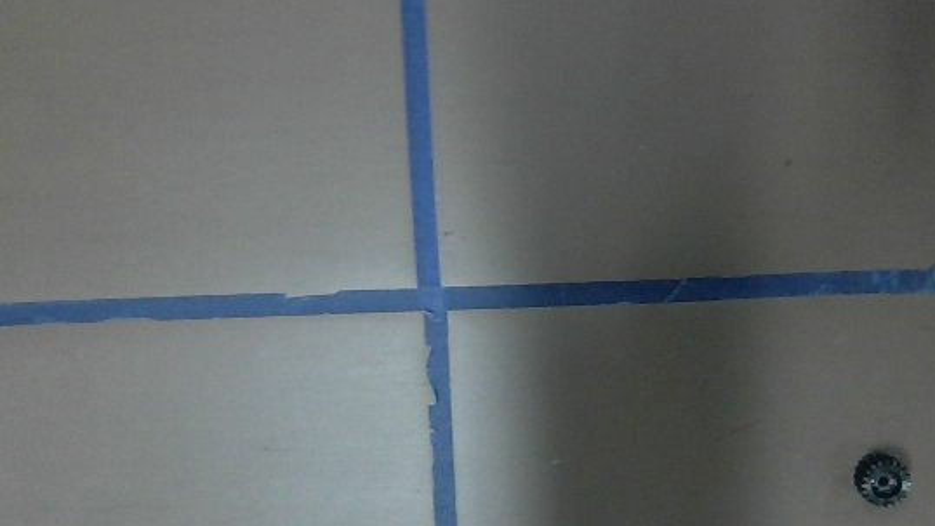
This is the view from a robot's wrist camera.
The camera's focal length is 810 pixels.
What's the camera depth reading for the tiny gear seen at (881, 478) (centimetres)?
approximately 35 centimeters
1.2 centimeters of clearance, enough for the tiny gear seen at (881, 478)?
no
